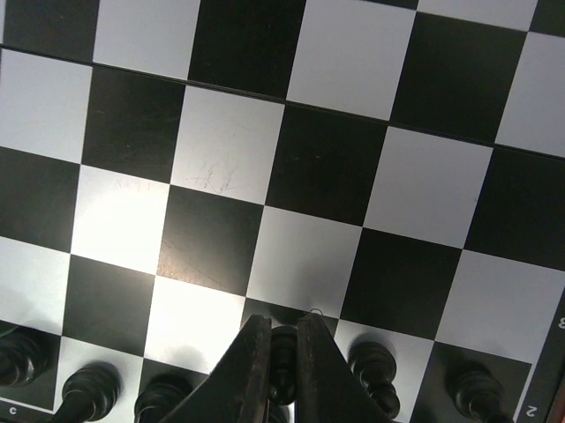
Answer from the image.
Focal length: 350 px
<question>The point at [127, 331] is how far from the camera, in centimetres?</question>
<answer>Close to 12.1 cm.</answer>
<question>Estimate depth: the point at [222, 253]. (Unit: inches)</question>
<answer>4.5 in or so.</answer>
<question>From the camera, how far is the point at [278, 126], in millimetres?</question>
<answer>Estimated at 106 mm.</answer>
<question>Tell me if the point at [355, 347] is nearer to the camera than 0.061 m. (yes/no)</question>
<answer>no</answer>
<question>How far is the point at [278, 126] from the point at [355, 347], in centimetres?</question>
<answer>7.6 cm or so.</answer>
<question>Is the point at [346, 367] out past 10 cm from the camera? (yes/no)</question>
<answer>no</answer>
